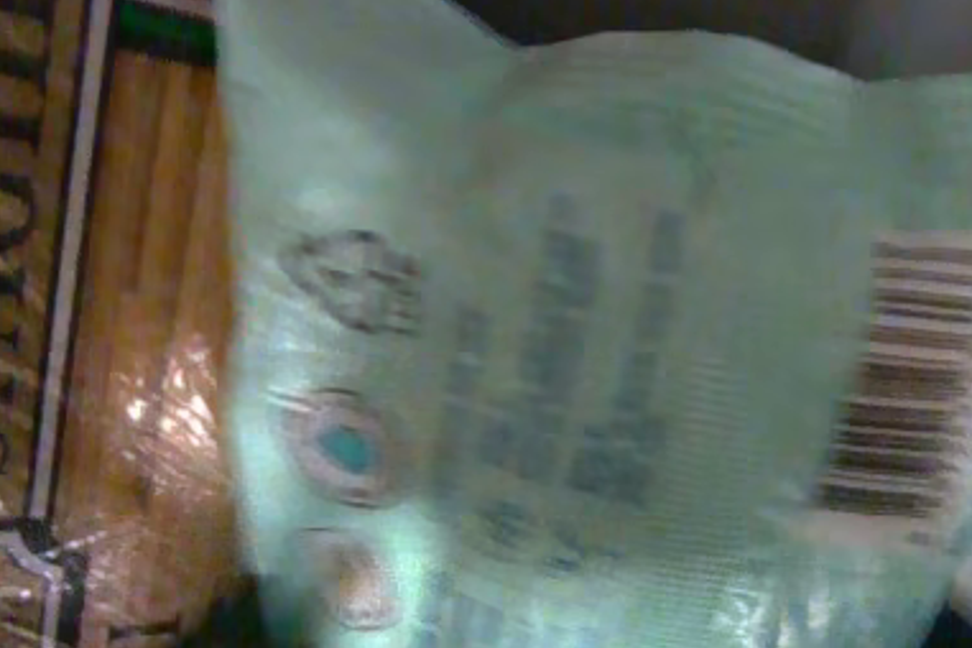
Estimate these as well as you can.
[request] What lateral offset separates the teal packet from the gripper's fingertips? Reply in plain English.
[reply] 9 millimeters right, roughly.
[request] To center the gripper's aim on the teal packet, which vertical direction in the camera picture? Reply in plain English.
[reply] Up.
